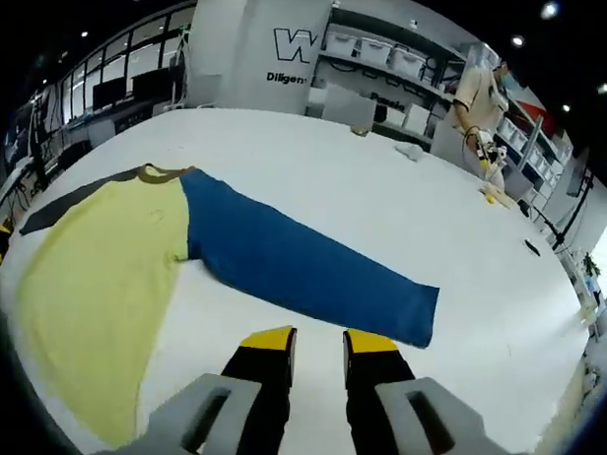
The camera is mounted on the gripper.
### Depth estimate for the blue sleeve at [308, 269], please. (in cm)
Its depth is about 22.5 centimeters.

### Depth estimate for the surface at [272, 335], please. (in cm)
Its depth is about 9.5 centimeters.

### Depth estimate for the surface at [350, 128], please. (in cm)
Its depth is about 86.8 centimeters.

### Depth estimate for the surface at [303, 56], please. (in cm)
Its depth is about 182.9 centimeters.

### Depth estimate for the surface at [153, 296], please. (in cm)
Its depth is about 16.2 centimeters.

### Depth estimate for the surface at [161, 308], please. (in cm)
Its depth is about 15.6 centimeters.

